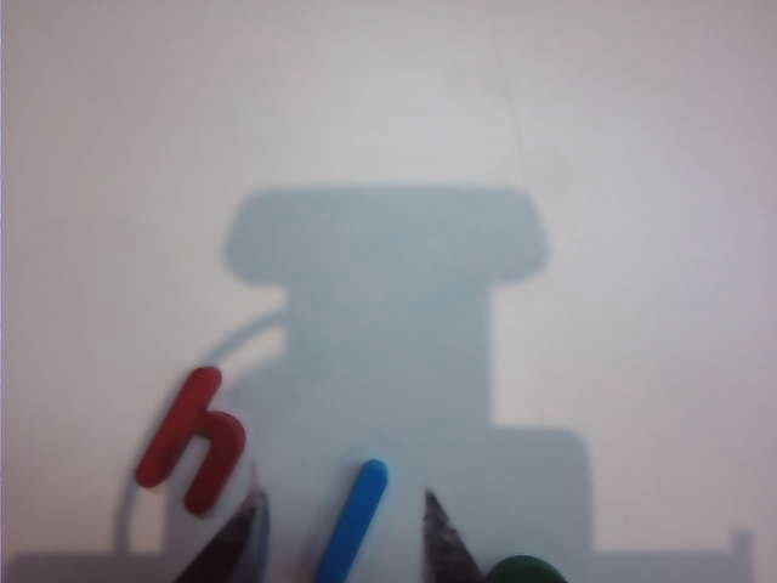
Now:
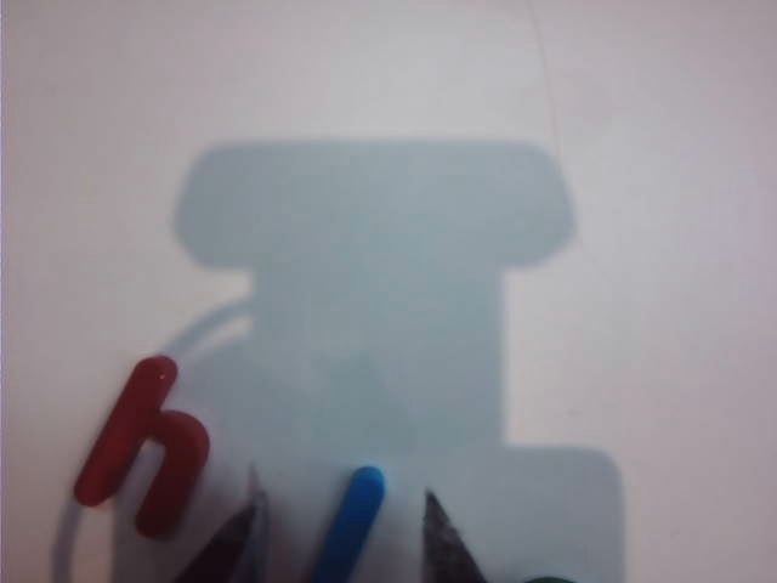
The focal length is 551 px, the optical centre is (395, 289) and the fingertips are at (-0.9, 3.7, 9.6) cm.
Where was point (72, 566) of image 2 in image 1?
[129, 539]
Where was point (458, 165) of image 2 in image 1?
[451, 206]
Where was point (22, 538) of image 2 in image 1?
[88, 516]
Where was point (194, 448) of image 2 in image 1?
[233, 443]
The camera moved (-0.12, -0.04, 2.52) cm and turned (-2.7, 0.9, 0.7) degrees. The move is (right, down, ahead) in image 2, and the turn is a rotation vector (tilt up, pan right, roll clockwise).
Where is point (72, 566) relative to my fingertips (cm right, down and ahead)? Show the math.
Match in image 1: (129, 539)
Lens distortion: small
With the camera's turn undone = (129, 539) rotated by (2.7, -0.9, -0.7) degrees = (127, 513)
Parallax in x = 127 - 72 = 55 px
Pixels from centre = 127 - 395 = -268 px
Depth = (focal length · move right - pixels from centre · move ahead) / parallax = (551 · (-0.12) - (-268) · 2.52) / 55 = (-66.12 - (-675.36)) / 55 = 609.24 / 55 = 11.1 cm
Right of the camera = (x - centre x) · depth / focal length = (72 - 395) · 11.1 / 551 = -6.5 cm
Down from the camera = (y - centre y) · depth / focal length = (566 - 289) · 11.1 / 551 = 5.6 cm
Offset = (right, down, depth) - fingertips = (-6.5, 5.6, 11.1) - (-0.9, 3.7, 9.6) = (-5.6, 1.9, 1.5) cm
Between the fingers? no
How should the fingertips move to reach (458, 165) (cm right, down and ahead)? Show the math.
Match in image 1: (451, 206)
Lens distortion: small
With the camera's turn undone = (451, 206) rotated by (2.7, -0.9, -0.7) degrees = (442, 179)
Parallax in x = 442 - 458 = -16 px
Pixels from centre = 442 - 395 = 47 px
Depth = (focal length · move right - pixels from centre · move ahead) / parallax = (551 · (-0.12) - 47 · 2.52) / (-16) = (-66.12 - 118.44) / (-16) = -184.56 / (-16) = 11.5 cm
Right of the camera = (x - centre x) · depth / focal length = (458 - 395) · 11.5 / 551 = 1.3 cm
Down from the camera = (y - centre y) · depth / focal length = (165 - 289) · 11.5 / 551 = -2.6 cm
Offset = (right, down, depth) - fingertips = (1.3, -2.6, 11.5) - (-0.9, 3.7, 9.6) = (2.2, -6.3, 1.9) cm
Between the fingers? no
